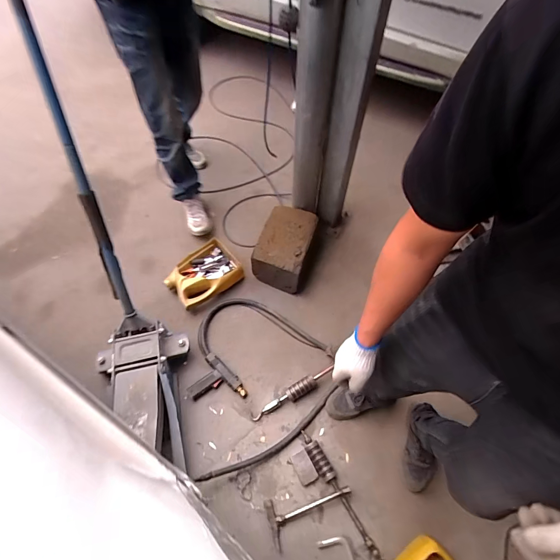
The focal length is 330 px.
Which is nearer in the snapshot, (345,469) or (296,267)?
(345,469)

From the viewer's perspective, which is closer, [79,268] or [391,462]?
[391,462]

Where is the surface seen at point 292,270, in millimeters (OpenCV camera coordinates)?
(47, -38, 1278)

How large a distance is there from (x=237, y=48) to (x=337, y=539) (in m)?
2.451

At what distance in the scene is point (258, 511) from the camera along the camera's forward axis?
1.017m

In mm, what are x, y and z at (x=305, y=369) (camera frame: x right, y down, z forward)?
(93, 329, 1211)

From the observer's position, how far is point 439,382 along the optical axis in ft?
2.095

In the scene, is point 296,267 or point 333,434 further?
point 296,267

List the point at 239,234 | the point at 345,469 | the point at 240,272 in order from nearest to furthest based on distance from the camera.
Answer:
the point at 345,469 < the point at 240,272 < the point at 239,234

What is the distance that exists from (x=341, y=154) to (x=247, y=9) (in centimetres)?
145.5

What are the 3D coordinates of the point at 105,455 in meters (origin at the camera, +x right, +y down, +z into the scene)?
(-0.311, 0.314, 0.593)

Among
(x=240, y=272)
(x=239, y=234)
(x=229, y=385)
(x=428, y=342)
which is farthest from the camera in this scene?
(x=239, y=234)

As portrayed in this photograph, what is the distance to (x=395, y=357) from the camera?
691 millimetres

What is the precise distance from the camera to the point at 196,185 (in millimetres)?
1480

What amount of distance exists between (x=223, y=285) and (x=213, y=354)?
0.906 ft

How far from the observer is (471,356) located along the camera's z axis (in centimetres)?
57.9

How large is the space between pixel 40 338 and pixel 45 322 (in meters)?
0.078

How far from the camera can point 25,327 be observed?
126.6cm

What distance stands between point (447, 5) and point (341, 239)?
3.512 ft

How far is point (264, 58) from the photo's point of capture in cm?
214.0

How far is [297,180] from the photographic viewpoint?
4.271 feet

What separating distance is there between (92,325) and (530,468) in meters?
1.399

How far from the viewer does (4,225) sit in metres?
1.595
